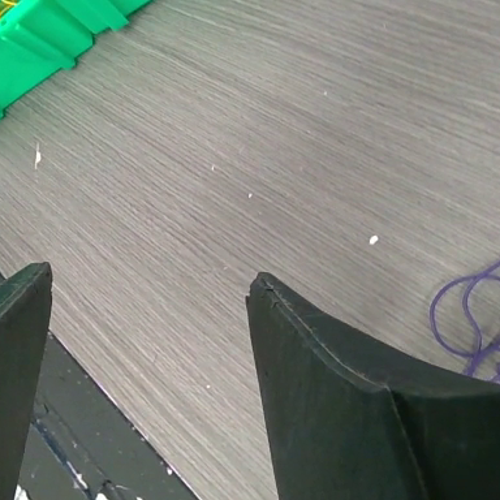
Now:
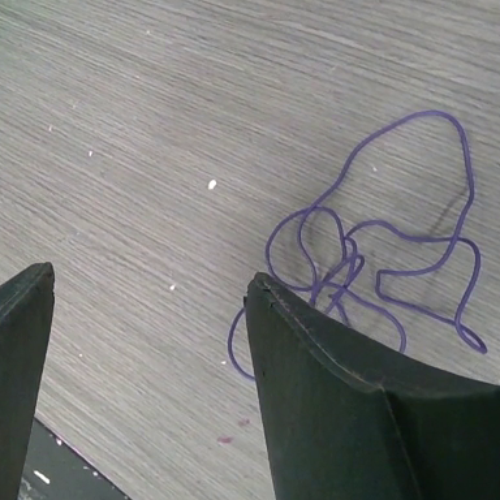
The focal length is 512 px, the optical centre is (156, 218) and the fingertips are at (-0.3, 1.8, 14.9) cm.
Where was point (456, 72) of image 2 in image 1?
out of view
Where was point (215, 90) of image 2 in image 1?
[387, 153]
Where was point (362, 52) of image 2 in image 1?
out of view
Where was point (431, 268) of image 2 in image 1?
out of view
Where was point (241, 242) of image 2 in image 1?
[398, 300]
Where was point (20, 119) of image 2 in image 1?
[183, 155]
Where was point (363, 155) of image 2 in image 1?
out of view
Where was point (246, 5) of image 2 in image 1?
[430, 80]
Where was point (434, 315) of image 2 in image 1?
out of view
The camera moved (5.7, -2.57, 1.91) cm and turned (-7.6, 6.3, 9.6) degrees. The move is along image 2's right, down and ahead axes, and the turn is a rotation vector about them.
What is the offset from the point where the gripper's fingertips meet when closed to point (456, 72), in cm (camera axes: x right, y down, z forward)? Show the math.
Same point in image 1: out of view, so can't triangulate
Depth: about 22.5 cm
Right of the camera = (x - centre x) * depth / focal length = (456 - 156) * 22.5 / 512 = 13.2 cm
Down from the camera = (y - centre y) * depth / focal length = (72 - 218) * 22.5 / 512 = -6.4 cm
From the fingertips = (right, down, depth) - fingertips = (13.2, -6.4, 22.5) - (-0.3, 1.8, 14.9) = (13.5, -8.2, 7.6) cm
Is that point where the fingertips would close? no
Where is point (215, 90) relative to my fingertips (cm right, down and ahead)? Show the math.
Same point in image 1: (387, 153)
Lens distortion: small
Without the rotation = (387, 153) rotated by (7.6, -6.3, -9.6) degrees = (309, 54)
Disparity in x = 309 - 215 = 94 px
Pixels from centre = 309 - 156 = 153 px
Depth = (focal length * move right - pixels from centre * move ahead) / disparity = (512 * 5.7 - 153 * 1.91) / 94 = (2918.4 - 292.23) / 94 = 2626.17 / 94 = 27.9 cm
Right of the camera = (x - centre x) * depth / focal length = (215 - 156) * 27.9 / 512 = 3.2 cm
Down from the camera = (y - centre y) * depth / focal length = (90 - 218) * 27.9 / 512 = -7.0 cm
From the fingertips = (right, down, depth) - fingertips = (3.2, -7.0, 27.9) - (-0.3, 1.8, 14.9) = (3.5, -8.8, 13.0) cm
Is that point where the fingertips would close? no
